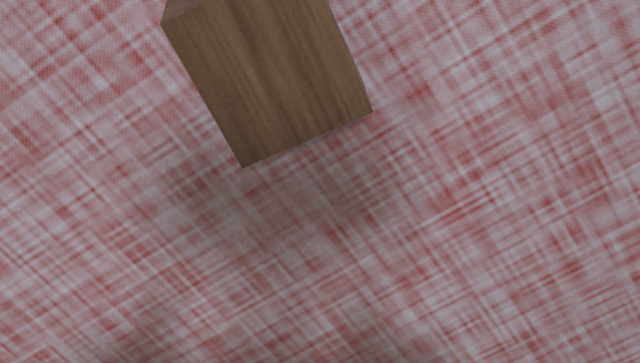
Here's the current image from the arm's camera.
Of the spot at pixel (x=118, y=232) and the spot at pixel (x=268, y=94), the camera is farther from the spot at pixel (x=118, y=232).
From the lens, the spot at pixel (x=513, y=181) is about 28 centimeters away.
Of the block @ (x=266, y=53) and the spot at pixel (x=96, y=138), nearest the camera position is the block @ (x=266, y=53).
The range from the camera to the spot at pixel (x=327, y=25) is 21 centimeters.
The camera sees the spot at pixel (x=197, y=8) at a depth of 21 centimeters.
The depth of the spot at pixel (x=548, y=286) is 31 centimeters.
